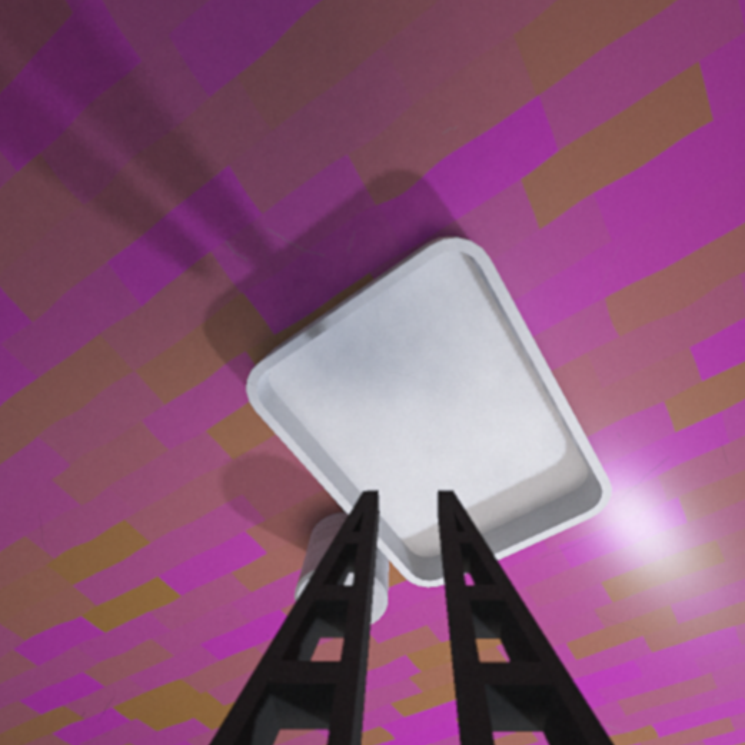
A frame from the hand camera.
1. Point (741, 659) or the tray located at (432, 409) — which is the hand nearer to?
The tray.
2. Please tell me the depth of point (605, 717) as seen from the camera. (in cm)
24.2 cm.
3. How much do the fingers need to go left or right to get in line with point (605, 717)? (in cm)
12.7 cm to the right.
